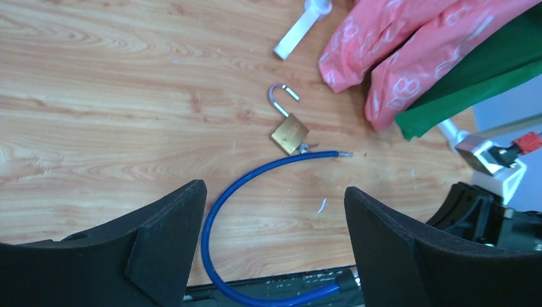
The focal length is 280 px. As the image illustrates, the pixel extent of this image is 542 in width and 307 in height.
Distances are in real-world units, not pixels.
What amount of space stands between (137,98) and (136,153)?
0.09 m

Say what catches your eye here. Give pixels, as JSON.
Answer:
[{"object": "cable", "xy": [220, 204]}]

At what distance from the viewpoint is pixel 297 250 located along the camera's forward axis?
0.47m

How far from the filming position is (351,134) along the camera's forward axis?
1.912 feet

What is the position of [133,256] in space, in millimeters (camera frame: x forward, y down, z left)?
(76, 28, 40)

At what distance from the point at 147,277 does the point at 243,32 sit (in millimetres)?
526

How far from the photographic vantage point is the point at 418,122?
47.4 centimetres

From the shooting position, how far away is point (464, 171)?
0.71 meters

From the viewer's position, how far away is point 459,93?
0.42 m

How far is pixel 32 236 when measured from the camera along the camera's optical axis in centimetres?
33.7

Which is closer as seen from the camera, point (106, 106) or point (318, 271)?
point (106, 106)

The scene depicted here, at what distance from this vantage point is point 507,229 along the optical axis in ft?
0.93

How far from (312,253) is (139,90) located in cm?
39.4

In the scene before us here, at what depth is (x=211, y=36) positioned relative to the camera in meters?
0.50

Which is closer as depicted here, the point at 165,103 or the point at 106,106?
the point at 106,106

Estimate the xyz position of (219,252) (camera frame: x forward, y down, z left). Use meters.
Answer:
(0.422, 0.147, 0.086)

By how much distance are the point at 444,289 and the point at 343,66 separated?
0.53 metres

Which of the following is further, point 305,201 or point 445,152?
point 445,152
